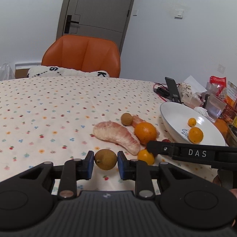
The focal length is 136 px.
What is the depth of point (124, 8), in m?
1.311
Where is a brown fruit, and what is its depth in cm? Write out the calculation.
Position in the image: (105, 159)
Edge pixels: (105, 148), (105, 170)
Span in pixels = 170 - 148 = 22 px
Real span ≈ 2.4 cm
Distance from the camera = focal length × real span / span in pixels = 136 × 2.4 / 22 = 14.8 cm
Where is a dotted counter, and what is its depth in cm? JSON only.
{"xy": [35, 113], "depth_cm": 25.7}
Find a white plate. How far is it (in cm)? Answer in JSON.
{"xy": [171, 117], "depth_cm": 33.7}
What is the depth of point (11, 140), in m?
0.184
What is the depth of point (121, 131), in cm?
23.6
